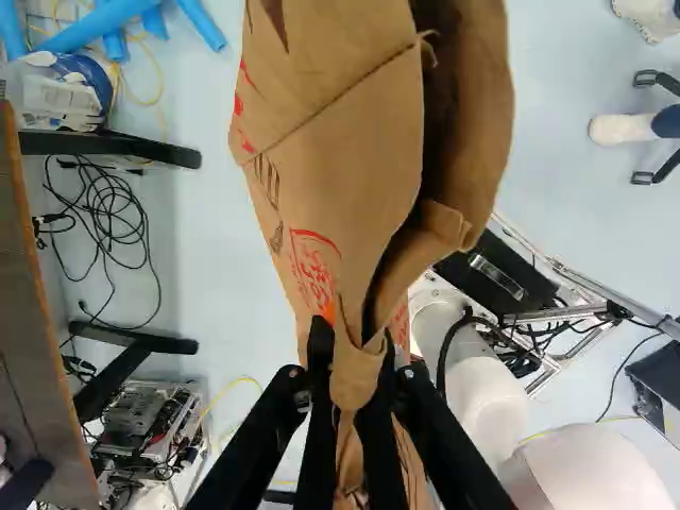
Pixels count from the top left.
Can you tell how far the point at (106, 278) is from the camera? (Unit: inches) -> 44.1
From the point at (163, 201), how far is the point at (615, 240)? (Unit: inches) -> 78.5
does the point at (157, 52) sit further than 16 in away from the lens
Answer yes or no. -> yes
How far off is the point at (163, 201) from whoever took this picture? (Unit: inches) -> 39.9
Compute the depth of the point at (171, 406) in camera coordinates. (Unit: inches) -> 45.5
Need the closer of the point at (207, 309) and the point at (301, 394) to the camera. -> point at (301, 394)
